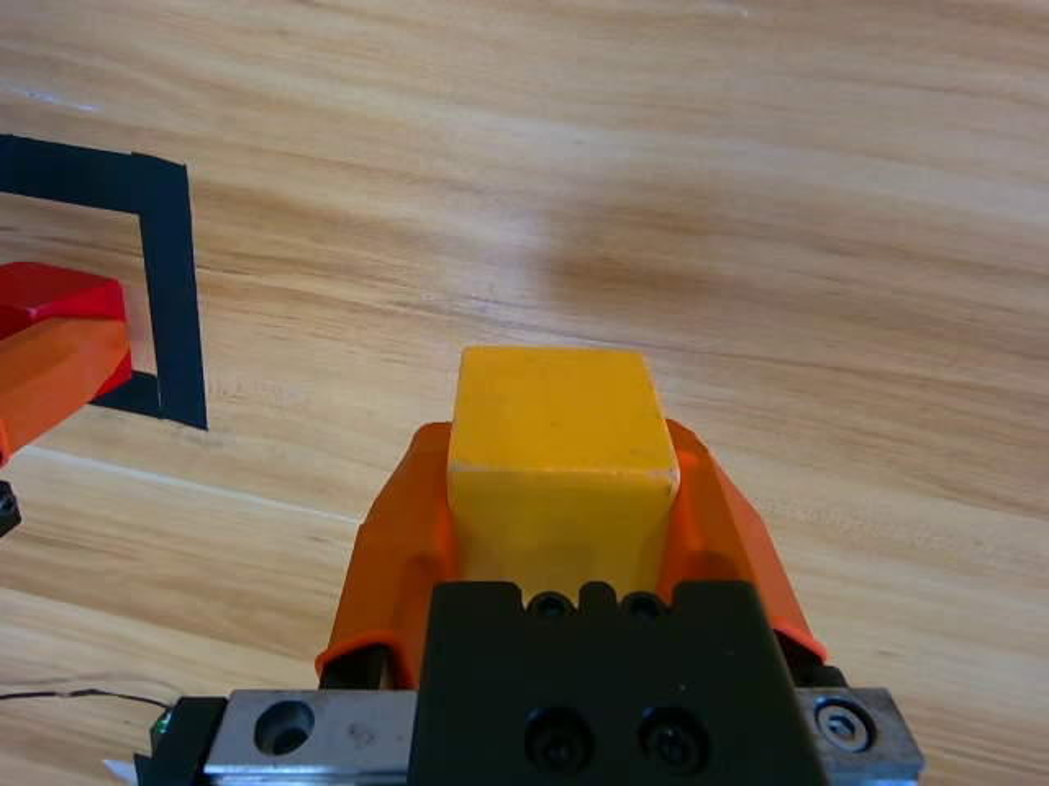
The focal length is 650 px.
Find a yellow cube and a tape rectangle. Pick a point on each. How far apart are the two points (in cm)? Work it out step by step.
Yellow cube: pixel (558, 433), depth ≈ 12.1 cm
Tape rectangle: pixel (171, 280), depth ≈ 23.2 cm
Gap across the image ≈ 14.4 cm
Depth gap = 23.2 - 12.1 = 11.1 cm
Distance = sqrt(gap across the image^2 + depth gap^2) = sqrt(14.4^2 + 11.1^2) = 18.2 cm
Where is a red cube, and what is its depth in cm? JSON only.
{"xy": [59, 297], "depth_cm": 21.2}
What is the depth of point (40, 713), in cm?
36.3
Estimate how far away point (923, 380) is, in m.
0.204
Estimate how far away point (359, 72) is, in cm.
19.2
